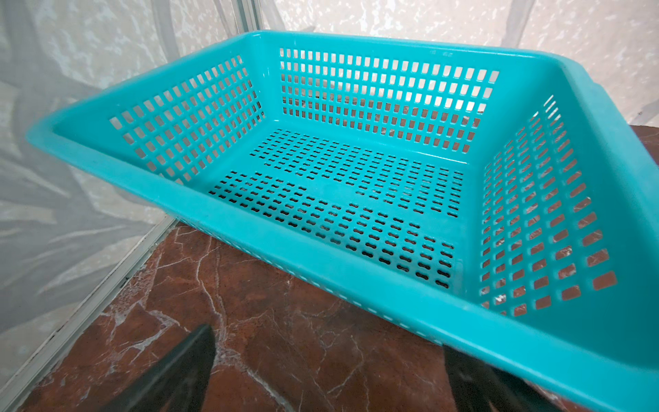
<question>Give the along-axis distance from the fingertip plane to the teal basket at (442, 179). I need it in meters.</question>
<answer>0.173 m</answer>
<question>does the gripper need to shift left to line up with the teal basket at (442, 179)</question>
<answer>No</answer>
